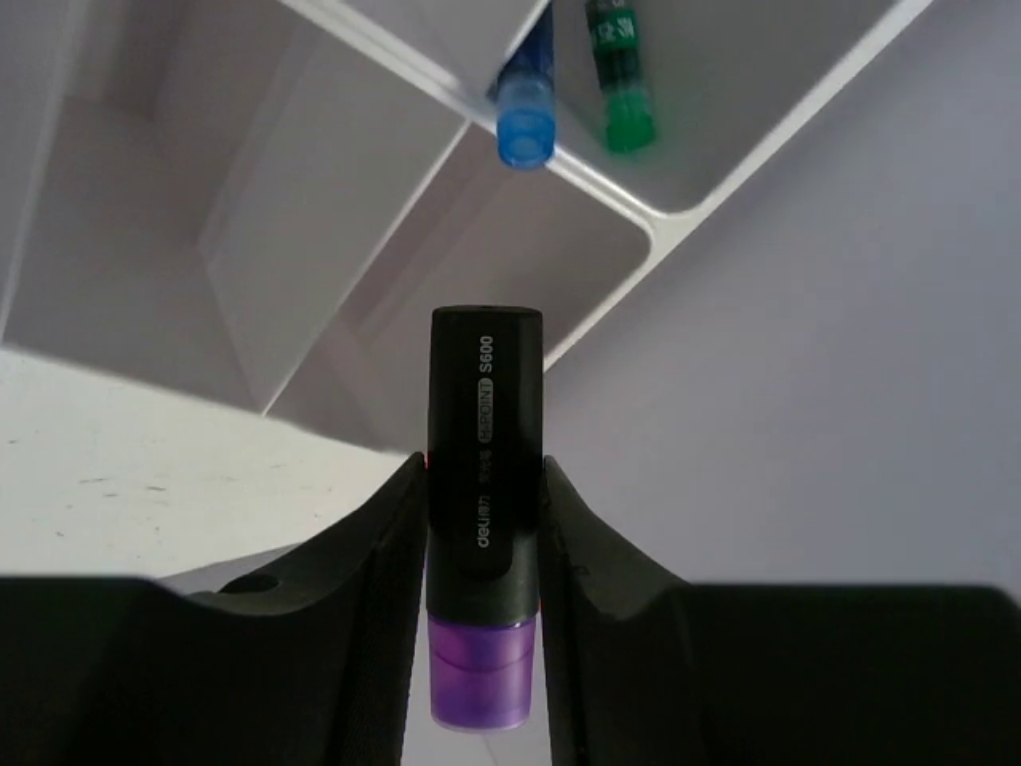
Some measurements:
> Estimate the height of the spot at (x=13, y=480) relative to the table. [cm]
0.0
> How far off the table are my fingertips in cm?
14.7
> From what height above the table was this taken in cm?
18.8
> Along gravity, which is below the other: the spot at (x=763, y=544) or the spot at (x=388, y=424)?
spot at (x=388, y=424)
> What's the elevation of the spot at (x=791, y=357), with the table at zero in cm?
10.1
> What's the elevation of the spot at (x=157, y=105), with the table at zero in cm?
0.0
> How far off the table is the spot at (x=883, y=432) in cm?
17.9
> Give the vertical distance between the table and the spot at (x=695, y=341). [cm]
4.6
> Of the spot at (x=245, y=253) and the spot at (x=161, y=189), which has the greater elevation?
spot at (x=245, y=253)
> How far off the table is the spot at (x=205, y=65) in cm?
2.1
